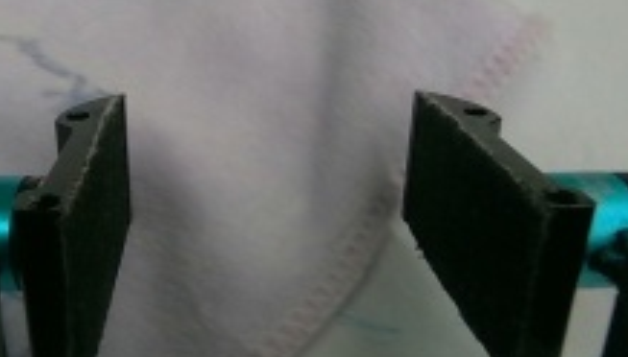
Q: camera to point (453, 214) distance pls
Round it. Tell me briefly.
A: Looking through the camera, point (453, 214) is about 0.09 m away.
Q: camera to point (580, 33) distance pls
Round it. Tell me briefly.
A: Looking through the camera, point (580, 33) is about 0.13 m away.
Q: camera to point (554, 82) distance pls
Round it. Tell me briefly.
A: Looking through the camera, point (554, 82) is about 0.13 m away.
